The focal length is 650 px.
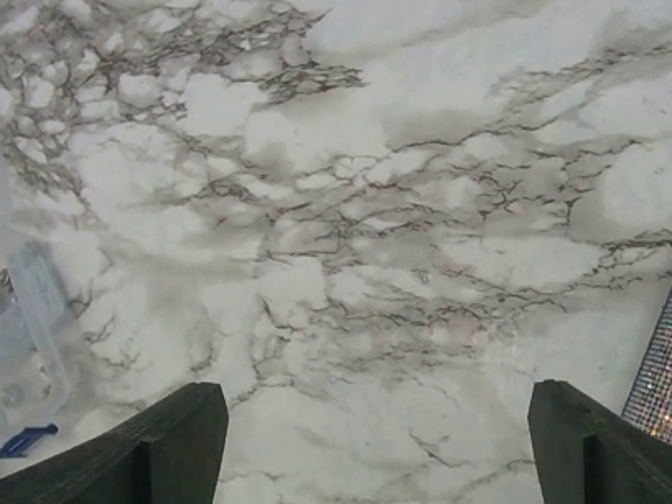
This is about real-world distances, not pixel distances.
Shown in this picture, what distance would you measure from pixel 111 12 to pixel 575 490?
471 millimetres

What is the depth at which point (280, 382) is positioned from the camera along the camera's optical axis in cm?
34.4

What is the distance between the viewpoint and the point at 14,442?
1.198 ft

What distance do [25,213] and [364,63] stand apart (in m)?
0.26

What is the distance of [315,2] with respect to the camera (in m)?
0.40

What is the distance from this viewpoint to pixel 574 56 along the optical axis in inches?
12.48

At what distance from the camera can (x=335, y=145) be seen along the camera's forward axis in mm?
367

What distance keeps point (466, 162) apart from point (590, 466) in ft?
0.80

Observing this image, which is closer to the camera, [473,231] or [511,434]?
[511,434]

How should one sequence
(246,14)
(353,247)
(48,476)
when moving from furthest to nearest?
(246,14), (353,247), (48,476)

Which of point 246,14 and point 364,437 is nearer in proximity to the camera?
point 364,437

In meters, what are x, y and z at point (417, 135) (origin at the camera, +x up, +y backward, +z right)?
(0.061, -0.345, 0.044)

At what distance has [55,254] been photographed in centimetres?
44.6

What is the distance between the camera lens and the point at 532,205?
0.31 m

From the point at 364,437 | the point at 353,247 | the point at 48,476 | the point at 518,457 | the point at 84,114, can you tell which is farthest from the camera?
the point at 84,114

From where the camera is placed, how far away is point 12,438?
36.4 centimetres

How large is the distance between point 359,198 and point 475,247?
0.07m

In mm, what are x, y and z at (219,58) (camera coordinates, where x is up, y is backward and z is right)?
(119, -423, -71)

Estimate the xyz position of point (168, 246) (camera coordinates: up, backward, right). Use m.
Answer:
(0.003, -0.403, -0.099)

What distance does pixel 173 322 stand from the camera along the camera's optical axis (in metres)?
0.39

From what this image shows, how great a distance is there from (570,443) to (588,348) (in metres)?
0.18

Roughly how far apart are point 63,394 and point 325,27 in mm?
256

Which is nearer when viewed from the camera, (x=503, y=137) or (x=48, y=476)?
(x=48, y=476)
